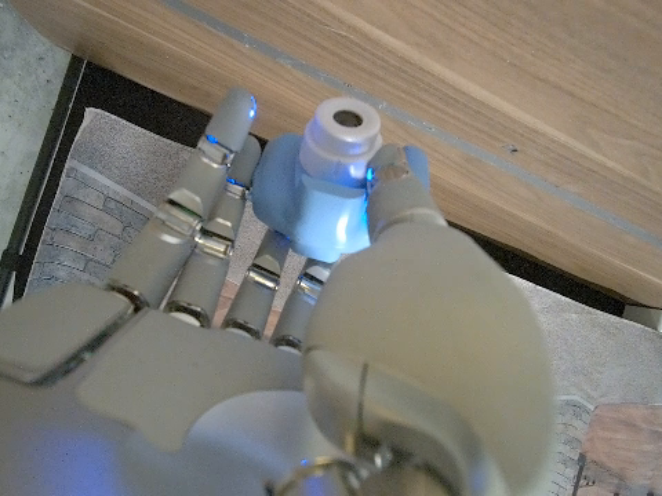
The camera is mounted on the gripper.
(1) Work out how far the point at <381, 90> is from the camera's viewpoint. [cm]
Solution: approx. 32.8 cm
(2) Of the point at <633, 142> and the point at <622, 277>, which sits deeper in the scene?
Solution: the point at <622, 277>
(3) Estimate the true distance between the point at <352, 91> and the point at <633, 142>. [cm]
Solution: approx. 24.9 cm
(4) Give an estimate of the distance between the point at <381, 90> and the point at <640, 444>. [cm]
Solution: approx. 93.6 cm
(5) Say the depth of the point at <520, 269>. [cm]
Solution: approx. 70.9 cm
